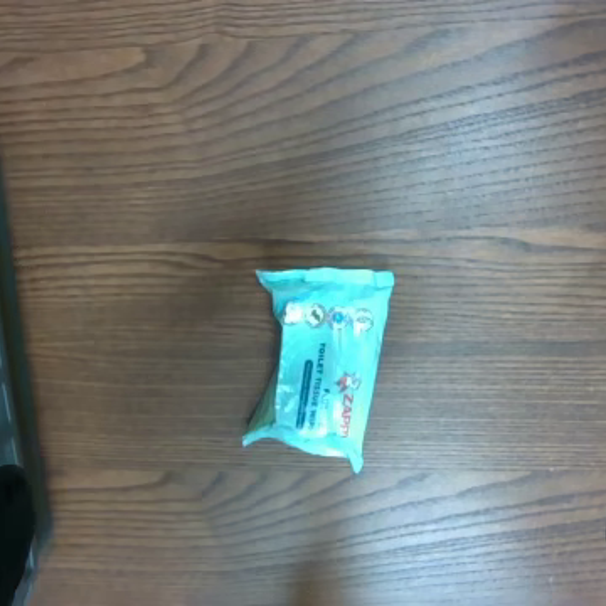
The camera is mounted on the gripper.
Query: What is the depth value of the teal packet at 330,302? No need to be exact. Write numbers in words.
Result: Three hundred forty-two millimetres
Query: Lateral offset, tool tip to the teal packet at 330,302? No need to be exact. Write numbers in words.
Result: Eleven millimetres right
